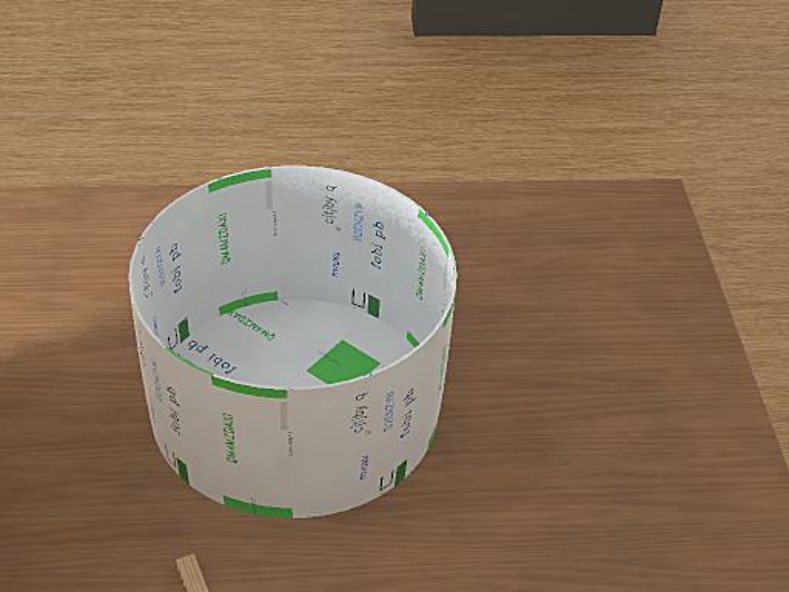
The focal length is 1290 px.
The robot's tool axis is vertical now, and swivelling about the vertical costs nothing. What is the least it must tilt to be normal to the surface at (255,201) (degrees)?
90

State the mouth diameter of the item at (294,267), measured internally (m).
0.23

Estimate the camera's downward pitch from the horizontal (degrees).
44

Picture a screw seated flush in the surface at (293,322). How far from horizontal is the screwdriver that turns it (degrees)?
90

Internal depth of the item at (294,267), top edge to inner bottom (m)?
0.14

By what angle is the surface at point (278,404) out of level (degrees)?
90

